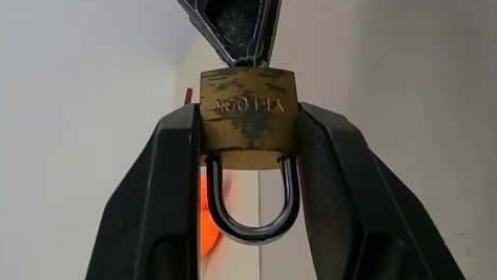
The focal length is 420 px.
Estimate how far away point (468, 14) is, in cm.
19.3
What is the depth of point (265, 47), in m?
0.108
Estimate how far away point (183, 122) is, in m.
0.086
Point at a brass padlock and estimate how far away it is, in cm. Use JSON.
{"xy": [249, 106], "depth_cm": 9.4}
